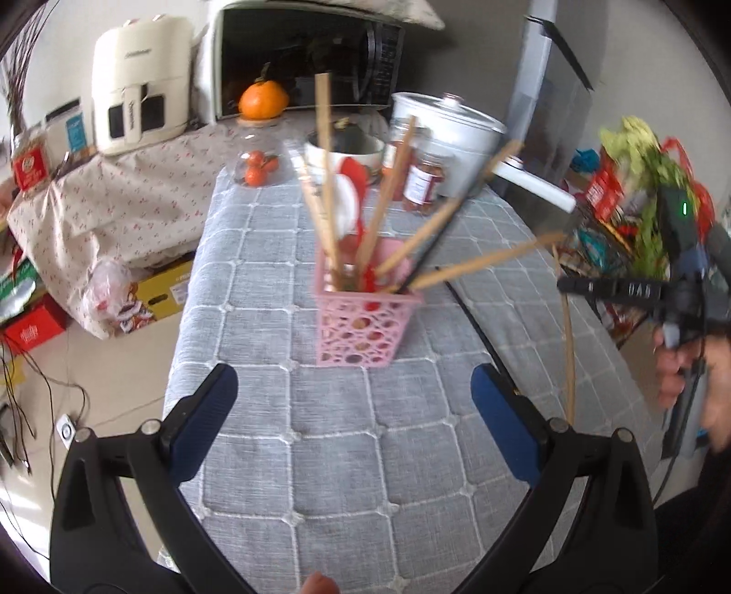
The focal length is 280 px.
Report the depth value at the grey checked tablecloth near (319, 457). Tell me briefly.
Answer:
Maybe 7.5 inches.
The point at (216, 415) to the black chopstick near (475, 324), how far? Tell me briefly.
Answer:
Just about 11.5 inches.
Please tell me the depth of the pink perforated basket near (365, 324) as seen from the camera. Tell me briefly.
Answer:
Somewhere near 8.3 inches.
Give me the range from the camera to the black chopstick near (475, 324). Tell me briefly.
Answer:
12.0 inches.
how far away is the point at (266, 375) from the camera in this shot
Tell me briefly.
Answer:
9.3 inches.
How far from the camera would you say the point at (240, 151) is? Tell me briefly.
Answer:
Maybe 16.1 inches.
